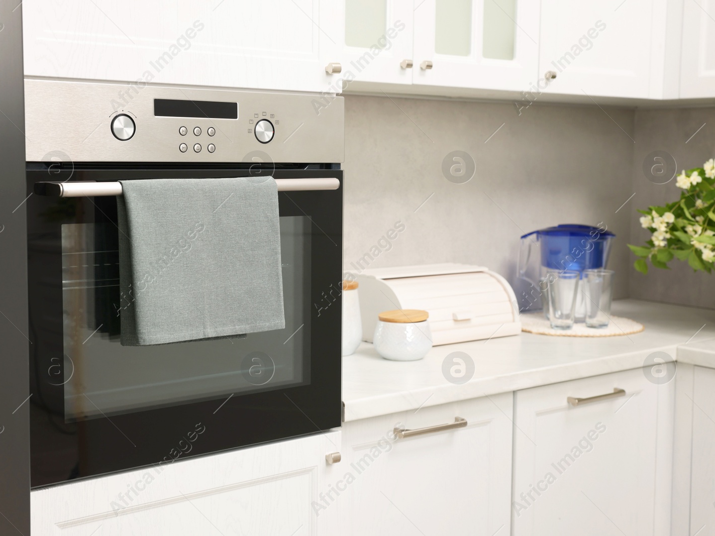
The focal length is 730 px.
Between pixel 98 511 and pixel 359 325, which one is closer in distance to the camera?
pixel 98 511

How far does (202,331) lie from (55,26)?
47 cm

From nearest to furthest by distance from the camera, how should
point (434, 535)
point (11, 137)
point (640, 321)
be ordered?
point (11, 137)
point (434, 535)
point (640, 321)

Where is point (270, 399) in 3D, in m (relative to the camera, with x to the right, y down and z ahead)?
(-0.14, 0.22, 1.20)

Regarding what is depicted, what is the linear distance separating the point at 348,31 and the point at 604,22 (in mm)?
743

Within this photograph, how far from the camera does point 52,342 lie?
1.01 metres

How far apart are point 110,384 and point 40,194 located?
0.96ft

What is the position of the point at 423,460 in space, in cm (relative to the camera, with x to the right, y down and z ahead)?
(13, 37, 142)

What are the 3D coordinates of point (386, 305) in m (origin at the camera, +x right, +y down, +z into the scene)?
(0.07, 0.09, 1.74)

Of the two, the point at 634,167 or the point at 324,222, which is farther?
the point at 634,167

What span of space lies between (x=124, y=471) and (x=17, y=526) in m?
0.16

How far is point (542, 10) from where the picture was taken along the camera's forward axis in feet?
5.60

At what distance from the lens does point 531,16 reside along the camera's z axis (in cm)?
169

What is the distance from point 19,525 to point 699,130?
7.00ft

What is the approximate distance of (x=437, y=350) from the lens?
174cm

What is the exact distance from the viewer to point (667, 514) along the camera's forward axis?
1829mm

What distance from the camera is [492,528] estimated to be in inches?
60.0

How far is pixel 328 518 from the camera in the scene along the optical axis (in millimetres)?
1273

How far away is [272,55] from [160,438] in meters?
0.62

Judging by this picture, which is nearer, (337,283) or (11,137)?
(11,137)

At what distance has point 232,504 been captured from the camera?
1173 mm

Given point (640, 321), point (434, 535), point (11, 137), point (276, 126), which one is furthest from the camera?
point (640, 321)

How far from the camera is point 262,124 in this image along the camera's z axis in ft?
3.77
